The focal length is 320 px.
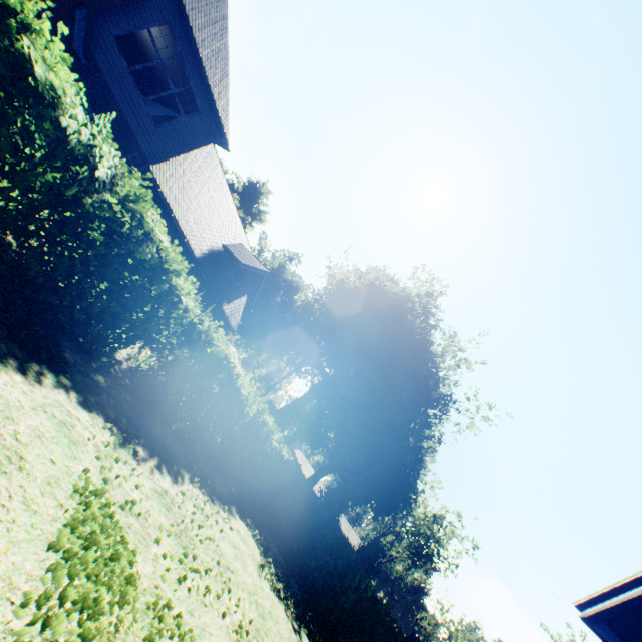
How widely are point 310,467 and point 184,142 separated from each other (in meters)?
65.8

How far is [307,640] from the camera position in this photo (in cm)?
883

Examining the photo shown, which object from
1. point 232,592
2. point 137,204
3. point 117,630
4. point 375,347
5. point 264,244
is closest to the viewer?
point 117,630

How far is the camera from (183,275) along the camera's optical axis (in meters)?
6.21

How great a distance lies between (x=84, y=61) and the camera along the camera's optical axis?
32.8 ft

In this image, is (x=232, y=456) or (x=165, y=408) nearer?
(x=165, y=408)

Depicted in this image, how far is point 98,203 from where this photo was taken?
16.1 feet

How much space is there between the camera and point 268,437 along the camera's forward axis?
11.3 meters

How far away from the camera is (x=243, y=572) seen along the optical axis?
7109 millimetres

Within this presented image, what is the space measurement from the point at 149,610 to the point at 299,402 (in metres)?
44.1

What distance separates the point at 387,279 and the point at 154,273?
40887 millimetres

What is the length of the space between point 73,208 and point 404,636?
16578 millimetres

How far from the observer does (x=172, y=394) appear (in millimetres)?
7781

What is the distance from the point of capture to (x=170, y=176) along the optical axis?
14.4m

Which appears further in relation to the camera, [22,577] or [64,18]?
[64,18]

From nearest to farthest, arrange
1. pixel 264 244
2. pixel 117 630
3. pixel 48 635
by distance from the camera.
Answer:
1. pixel 48 635
2. pixel 117 630
3. pixel 264 244

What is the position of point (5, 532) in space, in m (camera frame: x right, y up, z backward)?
(-2.40, -1.60, -2.44)

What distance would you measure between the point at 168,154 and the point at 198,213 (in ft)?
11.6

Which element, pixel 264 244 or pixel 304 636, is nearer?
pixel 304 636

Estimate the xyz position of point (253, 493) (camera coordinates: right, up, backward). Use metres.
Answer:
(-2.75, -6.99, -13.05)

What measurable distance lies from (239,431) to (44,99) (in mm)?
9311

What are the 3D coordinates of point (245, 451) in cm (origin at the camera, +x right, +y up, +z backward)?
(-261, -451, -1105)

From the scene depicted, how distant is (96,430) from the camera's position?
4676mm
